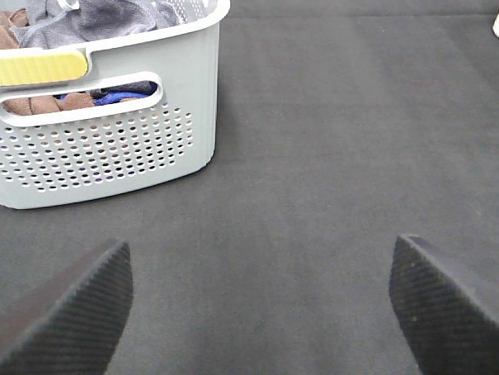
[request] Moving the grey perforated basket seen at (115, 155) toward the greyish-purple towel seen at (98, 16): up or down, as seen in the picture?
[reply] up
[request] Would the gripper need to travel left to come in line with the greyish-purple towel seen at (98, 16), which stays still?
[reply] Yep
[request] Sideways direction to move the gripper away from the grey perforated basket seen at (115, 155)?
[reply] right
